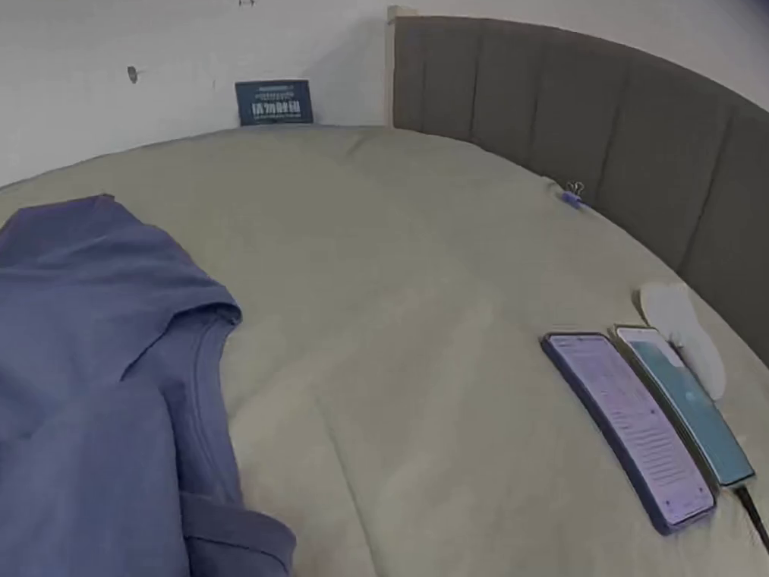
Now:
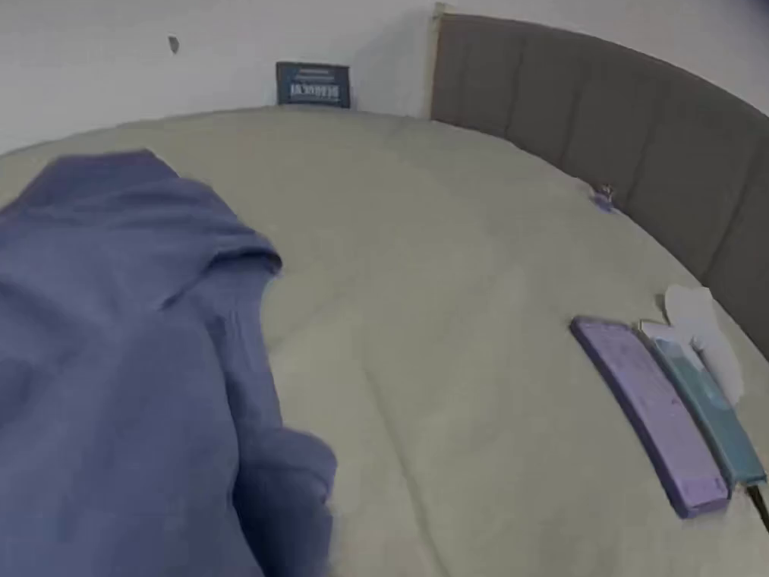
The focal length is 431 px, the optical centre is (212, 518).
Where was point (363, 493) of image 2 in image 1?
[322, 561]
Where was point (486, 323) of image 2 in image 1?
[451, 356]
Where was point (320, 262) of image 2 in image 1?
[280, 307]
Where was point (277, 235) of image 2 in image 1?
[234, 282]
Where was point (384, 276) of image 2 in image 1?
[345, 316]
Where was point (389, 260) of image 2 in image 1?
[349, 297]
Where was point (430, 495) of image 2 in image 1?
[391, 555]
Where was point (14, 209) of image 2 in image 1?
out of view
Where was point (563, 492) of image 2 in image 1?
[534, 532]
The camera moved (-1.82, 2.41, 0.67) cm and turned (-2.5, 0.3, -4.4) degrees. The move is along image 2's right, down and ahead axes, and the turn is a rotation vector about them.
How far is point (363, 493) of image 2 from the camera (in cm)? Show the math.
Same point in image 1: (322, 561)
Lens distortion: small
Corrected for the turn = (322, 561) rotated by (2.5, -0.3, 4.4) degrees = (316, 550)
Shift in y = 550 - 493 = 57 px
Pixels from centre = 550 - 518 = 32 px
Depth = (focal length * move down - pixels from centre * move ahead) / shift = (431 * 2.41 - 32 * 0.67) / 57 = (1038.71 - 21.44) / 57 = 1017.27 / 57 = 17.8 cm
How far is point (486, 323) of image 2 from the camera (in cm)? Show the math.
Same point in image 1: (451, 356)
Lens distortion: too large to triangulate
Depth ≈ 22.1 cm
